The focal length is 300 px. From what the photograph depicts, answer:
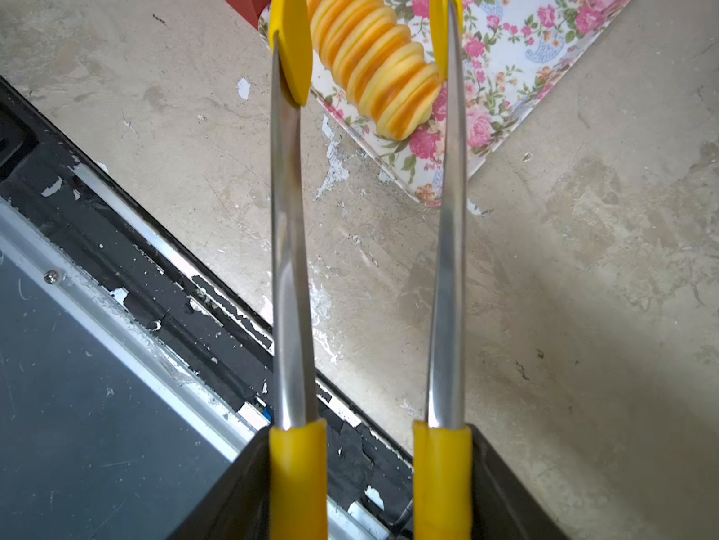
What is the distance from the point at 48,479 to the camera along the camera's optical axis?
0.764 feet

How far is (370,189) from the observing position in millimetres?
261

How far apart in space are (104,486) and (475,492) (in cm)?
29.0

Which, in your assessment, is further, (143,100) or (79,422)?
(143,100)

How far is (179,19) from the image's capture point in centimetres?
26.4

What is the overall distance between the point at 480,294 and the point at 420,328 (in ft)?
0.193

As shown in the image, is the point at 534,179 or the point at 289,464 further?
the point at 534,179

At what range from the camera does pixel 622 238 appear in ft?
0.875

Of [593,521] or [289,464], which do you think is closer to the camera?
[289,464]

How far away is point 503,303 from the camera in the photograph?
260 mm

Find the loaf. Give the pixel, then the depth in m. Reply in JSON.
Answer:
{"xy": [370, 65], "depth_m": 0.223}

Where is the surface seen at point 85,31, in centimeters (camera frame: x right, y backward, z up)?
(-23.3, -26.0, 18.9)

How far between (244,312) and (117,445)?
131mm

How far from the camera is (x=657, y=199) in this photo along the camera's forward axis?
0.270 metres

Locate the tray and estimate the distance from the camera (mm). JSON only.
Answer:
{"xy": [520, 69], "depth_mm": 269}

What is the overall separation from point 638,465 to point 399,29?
0.387 meters

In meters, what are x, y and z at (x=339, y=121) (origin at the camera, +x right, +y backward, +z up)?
(-0.017, -0.261, 0.119)

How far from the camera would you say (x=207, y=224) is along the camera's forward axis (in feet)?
0.838

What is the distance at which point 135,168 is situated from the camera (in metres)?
0.256
